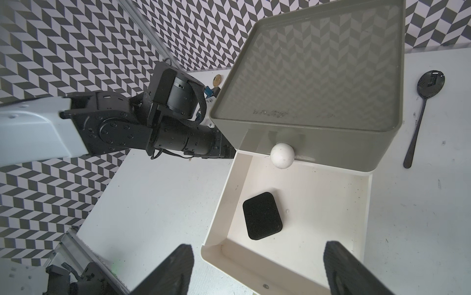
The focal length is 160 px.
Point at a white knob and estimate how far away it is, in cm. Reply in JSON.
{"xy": [282, 155], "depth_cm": 18.1}
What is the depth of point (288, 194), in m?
0.275
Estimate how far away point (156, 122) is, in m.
0.253
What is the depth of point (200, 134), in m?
0.323
